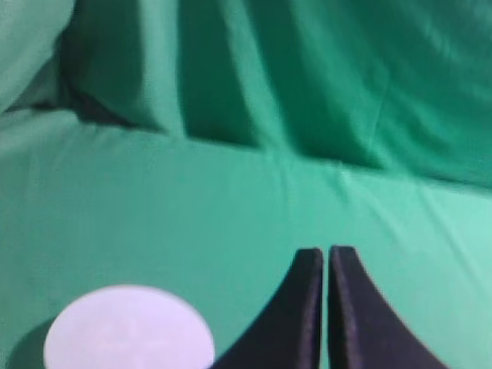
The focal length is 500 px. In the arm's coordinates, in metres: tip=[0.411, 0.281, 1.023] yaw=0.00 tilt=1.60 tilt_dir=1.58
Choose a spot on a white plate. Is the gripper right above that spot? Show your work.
White plate: at (129, 345)
Spot straight below the gripper: below the picture
Gap right in the picture: about -0.084 m
Gap up in the picture: about 0.196 m
Picture right, in the arm's axes = (cos(yaw), sin(yaw)) = (cos(0.00), sin(0.00)) = (1.000, 0.000)
Picture up, in the arm's axes = (-sin(yaw), cos(yaw)) = (0.000, 1.000)
Move = gap right * picture right + gap up * picture up = -0.084 * (1.000, 0.000) + 0.196 * (0.000, 1.000) = (-0.084, 0.196) m
New position = tip + move = (0.411, 0.281) + (-0.084, 0.196) = (0.327, 0.477) m
Length of the move = sqrt((-0.084)^2 + 0.196^2) = 0.213 m
Lined up (within 0.02 m)? 0.213 >= 0.02, so no
